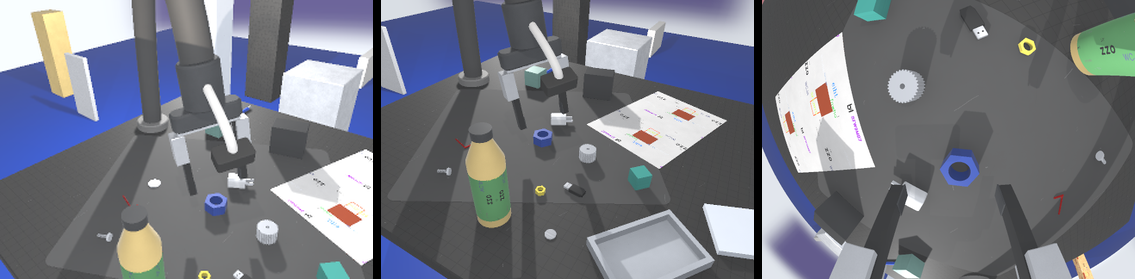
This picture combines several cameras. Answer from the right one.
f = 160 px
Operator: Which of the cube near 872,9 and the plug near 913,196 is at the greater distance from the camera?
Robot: the plug
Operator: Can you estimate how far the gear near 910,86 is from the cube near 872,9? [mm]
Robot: 104 mm
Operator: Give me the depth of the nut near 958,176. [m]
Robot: 0.186 m
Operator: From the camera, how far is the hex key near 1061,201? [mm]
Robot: 186 mm
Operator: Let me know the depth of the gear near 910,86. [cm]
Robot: 14.6 cm
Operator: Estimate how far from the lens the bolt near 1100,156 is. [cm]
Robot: 14.6 cm
